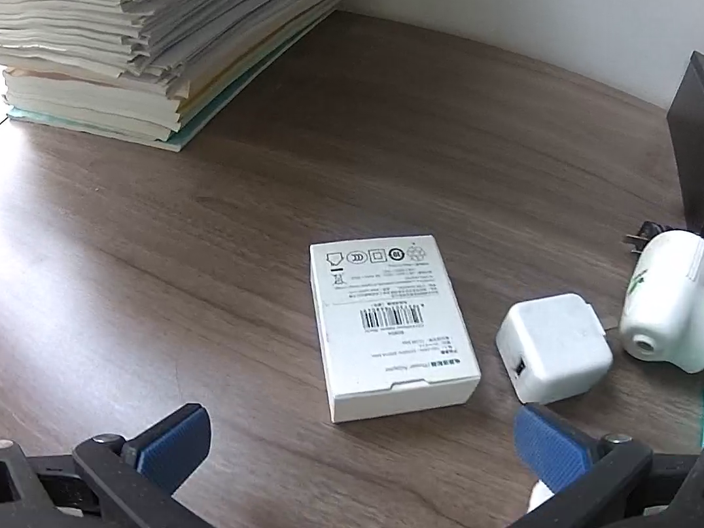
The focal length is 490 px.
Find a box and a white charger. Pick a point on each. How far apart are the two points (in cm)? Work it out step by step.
Box: pixel (393, 335), depth ≈ 19.3 cm
White charger: pixel (553, 347), depth ≈ 19.2 cm
Difference across the image ≈ 6.7 cm
Depth difference = 19.3 − 19.2 = 0.1 cm
Straight-line distance = √(difference across the image² + depth difference²) = √(6.7² + 0.1²) = 6.7 cm
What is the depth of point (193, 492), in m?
0.175
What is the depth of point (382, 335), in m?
0.193
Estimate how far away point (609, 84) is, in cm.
41.0
